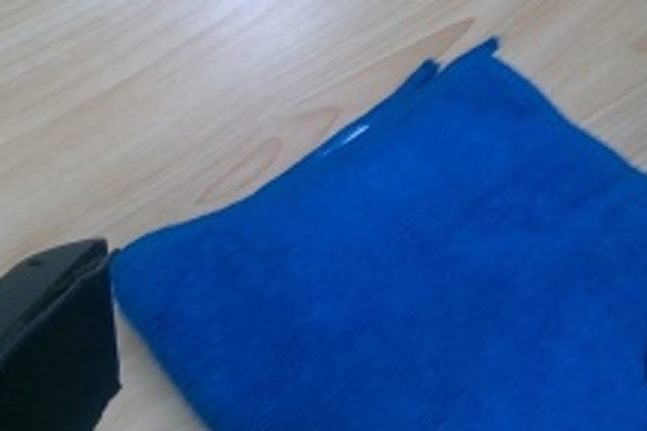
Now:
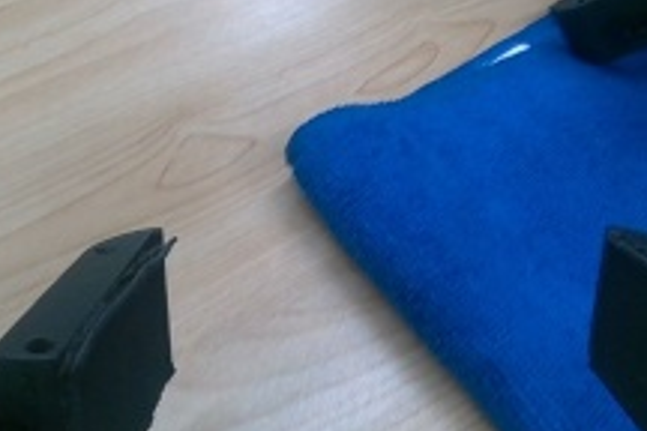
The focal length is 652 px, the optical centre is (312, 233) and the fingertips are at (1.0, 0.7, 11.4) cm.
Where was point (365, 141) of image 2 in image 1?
[174, 264]
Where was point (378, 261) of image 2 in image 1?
[183, 388]
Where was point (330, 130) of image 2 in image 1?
[141, 257]
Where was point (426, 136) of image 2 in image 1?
[250, 243]
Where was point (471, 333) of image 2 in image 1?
out of view
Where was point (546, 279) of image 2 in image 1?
[358, 383]
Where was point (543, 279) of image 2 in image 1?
[355, 383]
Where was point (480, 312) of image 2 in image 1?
out of view
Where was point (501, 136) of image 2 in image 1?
[331, 231]
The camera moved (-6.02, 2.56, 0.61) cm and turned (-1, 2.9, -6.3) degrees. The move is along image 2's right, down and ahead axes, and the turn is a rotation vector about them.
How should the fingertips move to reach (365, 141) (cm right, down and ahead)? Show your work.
In image 1: (174, 264)
Lens distortion: small
With the camera's turn undone = (174, 264) rotated by (1, -2.9, 6.3) degrees = (137, 236)
Shift in x = 137 − 365 = -228 px
Pixels from centre = 137 − 312 = -175 px
Depth = (focal length × move right − pixels from centre × move ahead) / shift = (652 × (-6.02) − (-175) × 0.61) / (-228) = (-3925.04 − (-106.75)) / (-228) = -3818.29 / (-228) = 16.7 cm
Right of the camera = (x − centre x) × depth / focal length = (365 − 312) × 16.7 / 652 = 1.4 cm
Down from the camera = (y − centre y) × depth / focal length = (141 − 233) × 16.7 / 652 = -2.4 cm
From the fingertips = (right, down, depth) − fingertips = (1.4, -2.4, 16.7) − (1.0, 0.7, 11.4) = (0.4, -3.1, 5.3) cm
Between the fingers? no
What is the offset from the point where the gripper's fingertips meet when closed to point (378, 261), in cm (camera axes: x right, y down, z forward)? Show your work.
In image 1: (183, 388)
Lens distortion: small
With the camera's turn undone = (183, 388) rotated by (1, -2.9, 6.3) degrees = (133, 361)
Shift in x = 133 − 378 = -245 px
Pixels from centre = 133 − 312 = -179 px
Depth = (focal length × move right − pixels from centre × move ahead) / shift = (652 × (-6.02) − (-179) × 0.61) / (-245) = (-3925.04 − (-109.19)) / (-245) = -3815.85 / (-245) = 15.6 cm
Right of the camera = (x − centre x) × depth / focal length = (378 − 312) × 15.6 / 652 = 1.6 cm
Down from the camera = (y − centre y) × depth / focal length = (261 − 233) × 15.6 / 652 = 0.7 cm
From the fingertips = (right, down, depth) − fingertips = (1.6, 0.7, 15.6) − (1.0, 0.7, 11.4) = (0.6, 0.0, 4.2) cm
Between the fingers? no
